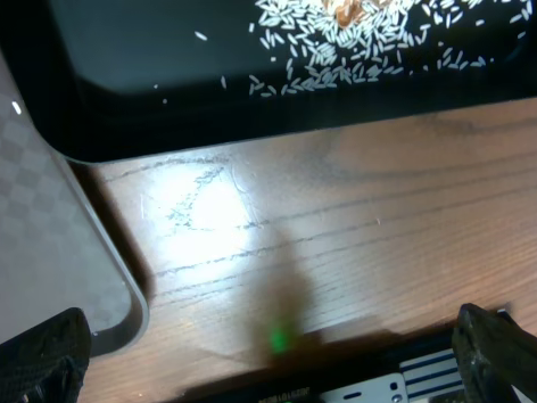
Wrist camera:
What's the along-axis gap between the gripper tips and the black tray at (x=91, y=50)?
13 centimetres

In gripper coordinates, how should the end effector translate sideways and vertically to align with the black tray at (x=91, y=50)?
9 centimetres to the left and 6 centimetres up

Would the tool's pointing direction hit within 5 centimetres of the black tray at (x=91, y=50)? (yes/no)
no

